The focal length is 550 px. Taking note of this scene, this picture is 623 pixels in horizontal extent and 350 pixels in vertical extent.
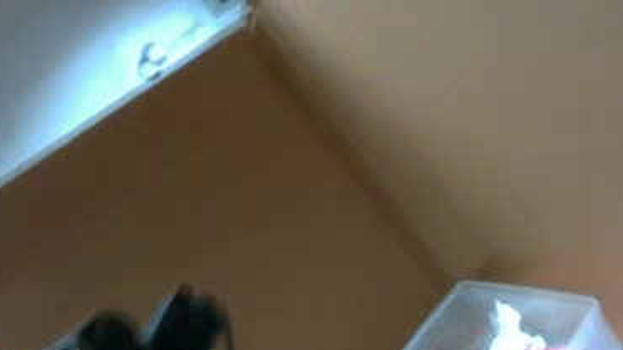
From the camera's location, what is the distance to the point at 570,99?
66.1cm

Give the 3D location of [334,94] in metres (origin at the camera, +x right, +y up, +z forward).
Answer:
(0.047, 0.160, 1.081)

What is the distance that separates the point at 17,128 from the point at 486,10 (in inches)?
78.04

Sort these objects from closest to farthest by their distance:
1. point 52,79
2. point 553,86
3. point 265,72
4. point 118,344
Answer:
point 118,344
point 553,86
point 265,72
point 52,79

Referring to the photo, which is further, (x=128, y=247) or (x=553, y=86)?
(x=128, y=247)

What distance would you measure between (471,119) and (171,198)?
1.776 feet

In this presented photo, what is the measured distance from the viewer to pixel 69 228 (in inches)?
37.21

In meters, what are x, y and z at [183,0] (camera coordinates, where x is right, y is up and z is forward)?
(-0.537, 0.739, 2.337)

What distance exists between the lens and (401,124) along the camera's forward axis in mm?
982

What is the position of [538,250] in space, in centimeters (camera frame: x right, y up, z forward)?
(40.7, -13.5, 94.3)

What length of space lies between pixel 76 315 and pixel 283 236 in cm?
37.0

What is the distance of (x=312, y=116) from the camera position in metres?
1.11

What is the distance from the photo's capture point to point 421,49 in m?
0.80

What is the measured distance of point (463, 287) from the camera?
935mm

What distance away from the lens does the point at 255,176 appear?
3.439ft

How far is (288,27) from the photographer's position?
1.03m

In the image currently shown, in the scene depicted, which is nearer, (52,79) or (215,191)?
(215,191)

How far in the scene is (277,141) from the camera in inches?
42.27

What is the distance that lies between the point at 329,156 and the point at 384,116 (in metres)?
0.16

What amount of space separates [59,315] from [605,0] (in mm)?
905

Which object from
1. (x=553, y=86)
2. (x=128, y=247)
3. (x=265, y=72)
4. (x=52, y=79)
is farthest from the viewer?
(x=52, y=79)

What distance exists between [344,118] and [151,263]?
460 mm

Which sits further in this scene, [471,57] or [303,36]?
[303,36]
